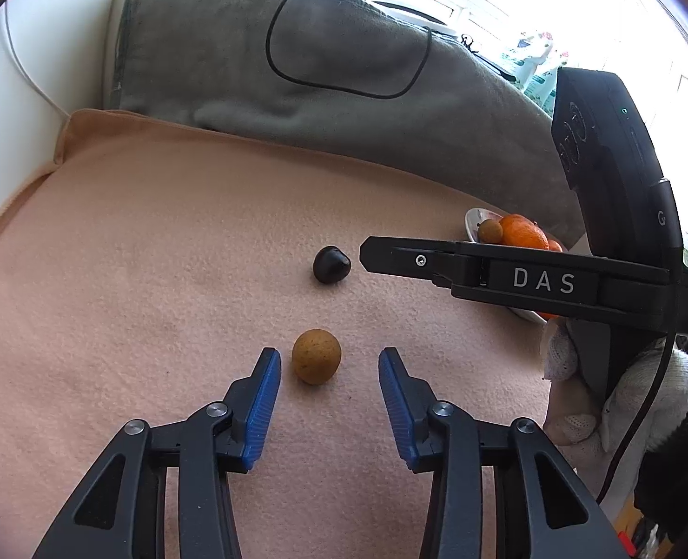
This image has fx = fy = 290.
How much distance separates the camera from the spot at pixel 265,40? Give it in millimetres.

196

What's nearer the camera in this picture, the spot at pixel 494,402 or the spot at pixel 498,96?

spot at pixel 494,402

Is the spot at pixel 335,317 further away from the camera than the spot at pixel 219,328?

yes

Depth reading at the spot at pixel 340,154? Give it in millimetres.

301

Estimate the distance between the camera and the spot at pixel 393,149. Give it in millimetres.

295

